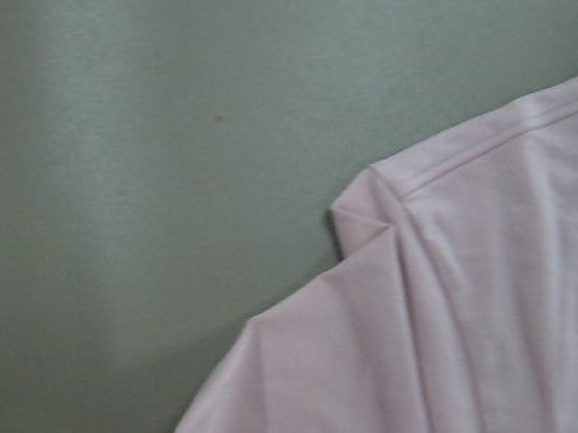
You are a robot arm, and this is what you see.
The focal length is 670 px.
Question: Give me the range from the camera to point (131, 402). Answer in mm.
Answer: 209 mm.

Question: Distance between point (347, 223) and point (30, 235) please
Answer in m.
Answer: 0.111 m.

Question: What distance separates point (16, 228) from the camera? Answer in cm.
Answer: 21.6 cm.

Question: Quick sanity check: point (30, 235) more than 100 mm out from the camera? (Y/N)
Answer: Y.

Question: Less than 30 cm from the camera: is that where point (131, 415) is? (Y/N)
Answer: Y.

